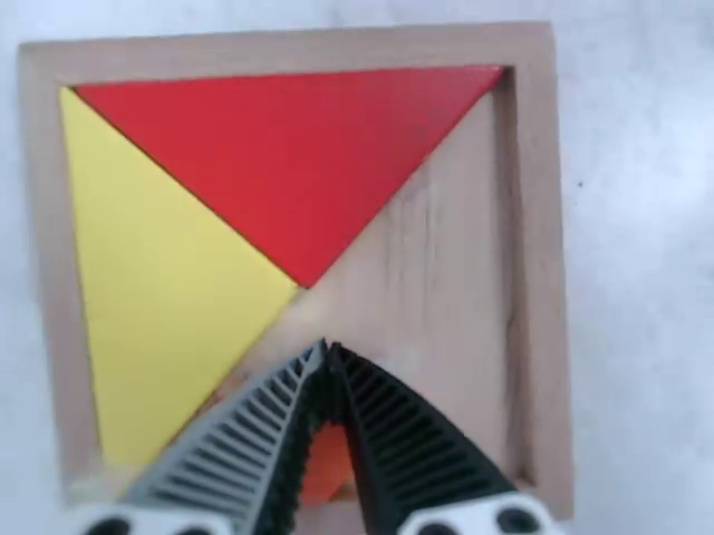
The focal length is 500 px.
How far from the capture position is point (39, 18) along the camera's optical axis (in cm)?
11.7

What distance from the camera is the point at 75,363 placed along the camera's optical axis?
0.12m

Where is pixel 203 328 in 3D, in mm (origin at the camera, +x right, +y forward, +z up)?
(-36, 118, -14)

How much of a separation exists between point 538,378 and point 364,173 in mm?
66

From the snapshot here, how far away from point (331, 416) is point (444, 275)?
4.4 cm

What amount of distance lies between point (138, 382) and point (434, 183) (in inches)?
3.34

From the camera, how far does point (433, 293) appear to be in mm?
126

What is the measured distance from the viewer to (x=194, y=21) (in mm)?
120

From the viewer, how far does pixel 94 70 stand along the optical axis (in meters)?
0.11

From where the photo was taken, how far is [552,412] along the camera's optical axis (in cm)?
12.5

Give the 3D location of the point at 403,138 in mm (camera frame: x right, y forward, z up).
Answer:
(11, 117, 30)

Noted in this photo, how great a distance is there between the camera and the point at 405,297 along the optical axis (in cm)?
12.5

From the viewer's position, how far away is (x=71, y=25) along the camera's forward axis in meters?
0.12

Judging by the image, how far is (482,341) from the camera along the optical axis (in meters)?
0.13

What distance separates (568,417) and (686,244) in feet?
0.18

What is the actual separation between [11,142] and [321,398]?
95 millimetres

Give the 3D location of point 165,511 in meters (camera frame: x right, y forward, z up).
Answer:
(-0.029, 0.077, -0.037)

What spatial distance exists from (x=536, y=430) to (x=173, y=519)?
89mm
